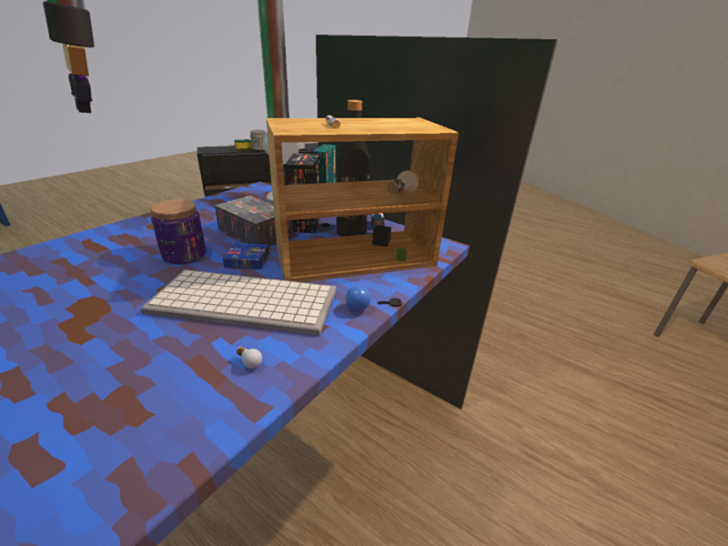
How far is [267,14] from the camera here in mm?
816

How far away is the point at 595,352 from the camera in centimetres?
189.6

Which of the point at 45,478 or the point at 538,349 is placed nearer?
the point at 45,478

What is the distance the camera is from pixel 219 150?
6.673 feet

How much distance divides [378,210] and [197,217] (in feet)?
1.203

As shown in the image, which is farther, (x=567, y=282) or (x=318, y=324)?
(x=567, y=282)

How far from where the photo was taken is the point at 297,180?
853mm

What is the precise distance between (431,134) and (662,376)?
6.121ft

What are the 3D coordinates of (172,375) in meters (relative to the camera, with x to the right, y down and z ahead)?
(-0.261, 0.139, 0.507)

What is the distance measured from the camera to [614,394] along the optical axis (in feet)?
5.447

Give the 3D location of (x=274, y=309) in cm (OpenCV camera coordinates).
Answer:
(-14.9, 6.1, 62.0)

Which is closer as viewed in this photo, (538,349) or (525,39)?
(525,39)

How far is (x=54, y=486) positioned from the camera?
0.375m

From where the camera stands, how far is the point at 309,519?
1.167 meters

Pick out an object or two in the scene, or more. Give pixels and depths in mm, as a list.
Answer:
- keyboard [244, 301]: 636 mm
- ball [358, 298]: 622 mm
- cube [381, 236]: 836 mm
- box [246, 256]: 760 mm

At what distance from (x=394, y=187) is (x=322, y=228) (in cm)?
28.5

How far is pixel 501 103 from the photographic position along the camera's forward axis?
101.0 cm

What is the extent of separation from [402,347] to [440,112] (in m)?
0.945
